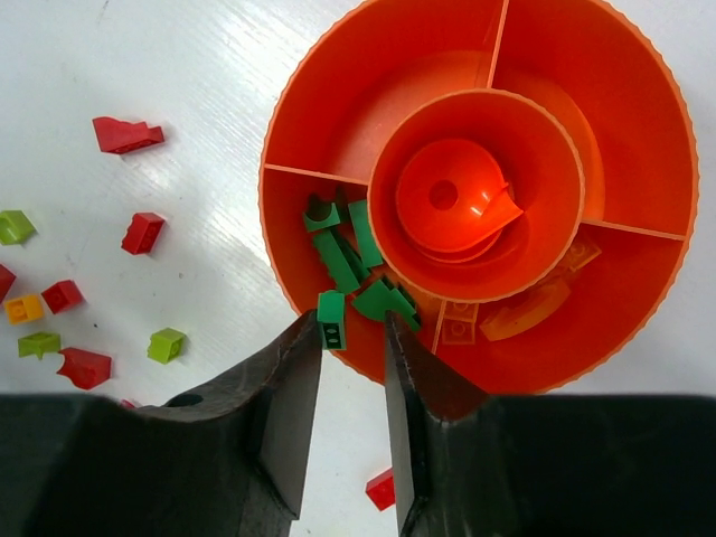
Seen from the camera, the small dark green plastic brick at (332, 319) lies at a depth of 138mm.
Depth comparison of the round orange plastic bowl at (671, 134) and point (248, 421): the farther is the round orange plastic bowl at (671, 134).
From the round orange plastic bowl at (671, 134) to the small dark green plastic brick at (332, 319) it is 128mm.
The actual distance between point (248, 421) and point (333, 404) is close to 215mm.
